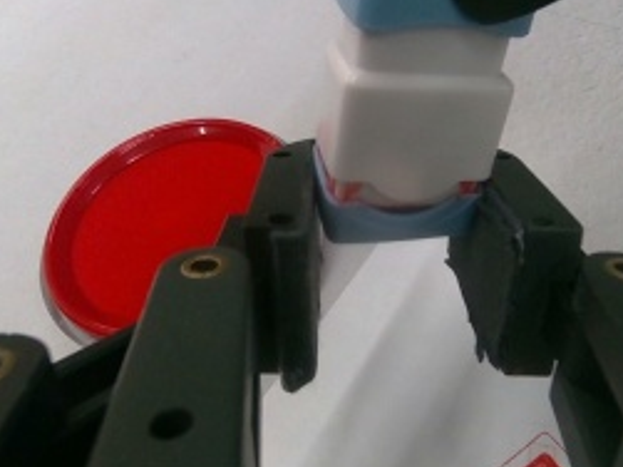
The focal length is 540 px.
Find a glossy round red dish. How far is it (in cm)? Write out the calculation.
Position in the image: (150, 202)
Endpoints: (51, 303), (238, 121)
Apparent span = √((238 - 51)² + (303 - 121)²) = 261 px
True span ≈ 7.4 cm
Depth = focal length · true span / apparent span = 540 · 7.4 / 261 = 15.3 cm
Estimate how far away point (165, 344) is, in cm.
6.1
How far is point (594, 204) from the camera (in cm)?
15.3
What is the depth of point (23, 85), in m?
0.222
